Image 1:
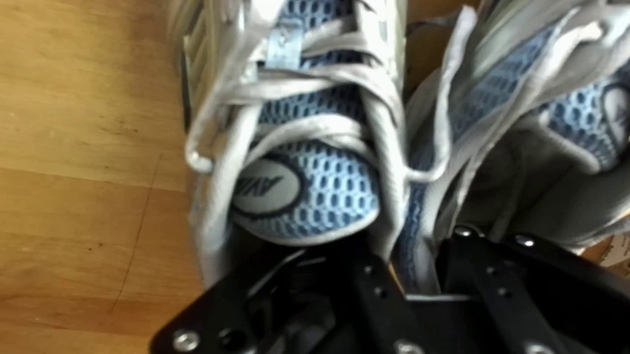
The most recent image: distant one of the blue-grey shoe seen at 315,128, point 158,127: point 158,127
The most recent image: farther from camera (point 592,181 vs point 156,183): point 156,183
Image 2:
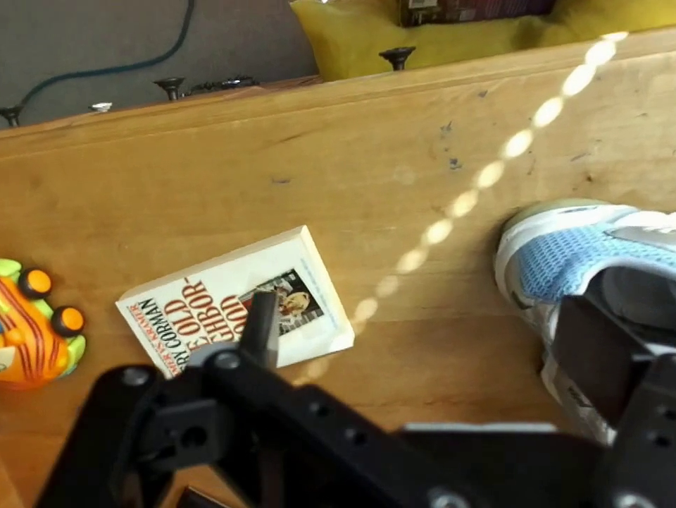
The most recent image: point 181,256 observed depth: 43.4 cm
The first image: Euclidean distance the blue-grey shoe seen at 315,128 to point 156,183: 15.2 cm
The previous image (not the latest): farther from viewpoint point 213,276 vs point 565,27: point 213,276
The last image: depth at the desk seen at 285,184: 39.7 cm
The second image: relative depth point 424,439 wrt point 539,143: -27.1 cm
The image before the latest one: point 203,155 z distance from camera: 10.5 cm
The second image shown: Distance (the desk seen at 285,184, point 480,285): 17.1 cm
